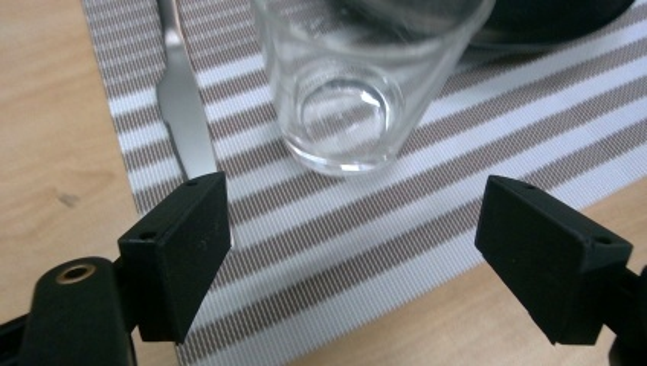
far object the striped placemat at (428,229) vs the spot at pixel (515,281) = The striped placemat at (428,229)
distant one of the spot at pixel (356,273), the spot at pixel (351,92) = The spot at pixel (351,92)
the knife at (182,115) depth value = 166 mm
